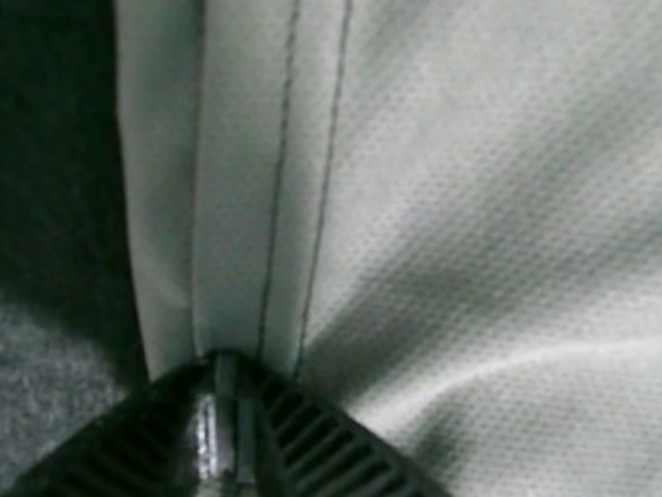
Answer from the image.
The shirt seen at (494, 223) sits 5 inches from the camera.
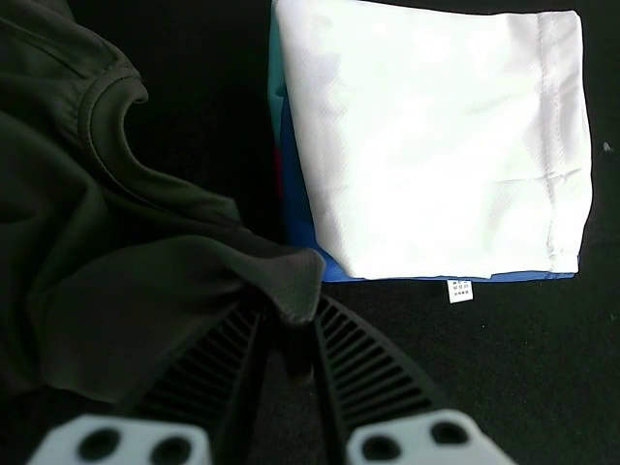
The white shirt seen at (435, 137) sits 8 inches from the camera.
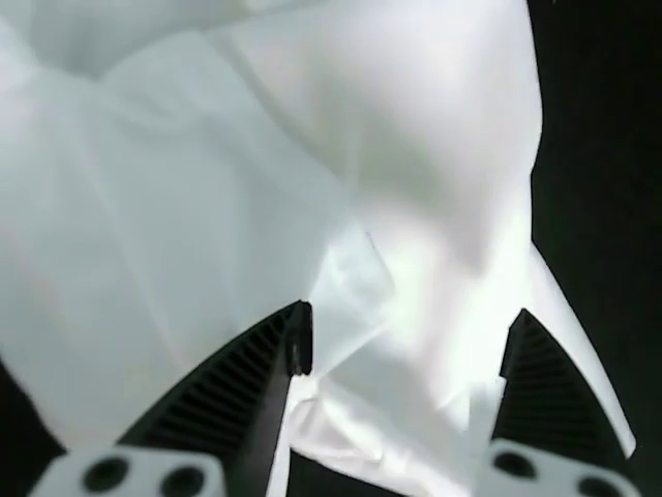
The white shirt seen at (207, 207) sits 6 inches from the camera.
